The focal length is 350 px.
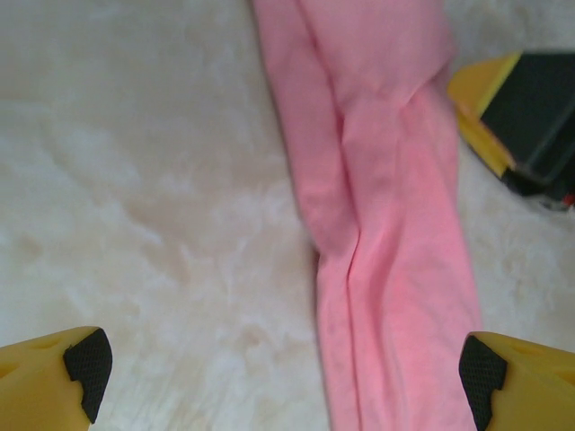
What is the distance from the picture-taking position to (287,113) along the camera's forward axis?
0.22 m

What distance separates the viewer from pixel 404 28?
251mm

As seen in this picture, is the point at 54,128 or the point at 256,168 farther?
the point at 256,168

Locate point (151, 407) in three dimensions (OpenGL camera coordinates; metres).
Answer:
(-0.068, -0.098, -0.182)

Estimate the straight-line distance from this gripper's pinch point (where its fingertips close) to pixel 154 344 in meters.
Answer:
0.12

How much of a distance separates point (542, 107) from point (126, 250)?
0.709 feet

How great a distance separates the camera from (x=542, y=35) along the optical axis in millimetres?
320

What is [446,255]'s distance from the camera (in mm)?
266

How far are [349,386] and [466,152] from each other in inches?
7.78

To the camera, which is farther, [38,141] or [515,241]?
[515,241]

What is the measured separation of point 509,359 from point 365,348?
169 millimetres

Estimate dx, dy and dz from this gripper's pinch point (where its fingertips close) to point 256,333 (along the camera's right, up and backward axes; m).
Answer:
(-0.015, -0.033, -0.112)

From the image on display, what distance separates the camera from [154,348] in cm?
18.3

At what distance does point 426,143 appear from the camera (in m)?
0.26

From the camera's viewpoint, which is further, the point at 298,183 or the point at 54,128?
the point at 298,183

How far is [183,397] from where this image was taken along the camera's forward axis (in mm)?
188

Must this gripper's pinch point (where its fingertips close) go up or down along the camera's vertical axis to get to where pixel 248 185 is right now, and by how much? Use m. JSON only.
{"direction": "up", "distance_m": 0.053}

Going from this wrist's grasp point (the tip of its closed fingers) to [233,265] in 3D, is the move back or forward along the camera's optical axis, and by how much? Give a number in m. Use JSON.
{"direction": "forward", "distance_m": 0.108}

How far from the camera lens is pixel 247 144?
0.21m

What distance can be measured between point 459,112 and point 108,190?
0.23 meters

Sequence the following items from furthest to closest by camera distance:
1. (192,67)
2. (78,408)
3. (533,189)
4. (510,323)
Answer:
(510,323) → (533,189) → (192,67) → (78,408)

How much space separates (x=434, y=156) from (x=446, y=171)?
0.051 ft

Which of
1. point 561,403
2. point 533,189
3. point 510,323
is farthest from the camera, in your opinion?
point 510,323

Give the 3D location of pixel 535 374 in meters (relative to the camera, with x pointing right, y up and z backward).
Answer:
(0.050, -0.031, -0.068)

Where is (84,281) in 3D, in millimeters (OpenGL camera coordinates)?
(-97, -31, -172)

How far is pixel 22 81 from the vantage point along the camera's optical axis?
6.47 inches

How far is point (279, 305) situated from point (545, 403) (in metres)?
0.16
